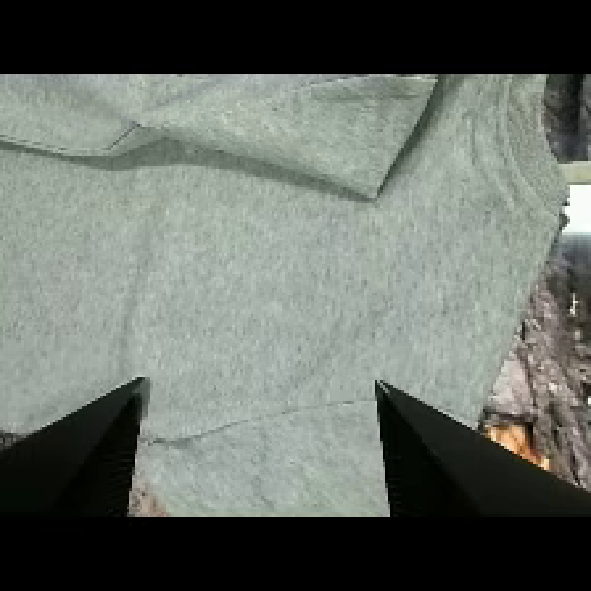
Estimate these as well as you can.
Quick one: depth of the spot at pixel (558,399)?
About 37.6 cm.
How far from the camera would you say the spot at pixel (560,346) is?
Close to 37.9 cm.
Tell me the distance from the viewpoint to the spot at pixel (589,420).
Somewhere near 36.8 cm.
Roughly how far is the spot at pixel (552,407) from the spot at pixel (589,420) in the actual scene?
About 2.1 cm, straight-line.
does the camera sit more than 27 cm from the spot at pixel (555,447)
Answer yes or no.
Yes
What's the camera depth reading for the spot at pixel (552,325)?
About 38.2 cm from the camera.
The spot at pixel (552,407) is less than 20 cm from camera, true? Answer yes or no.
No
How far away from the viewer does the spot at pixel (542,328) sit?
About 38.4 cm.
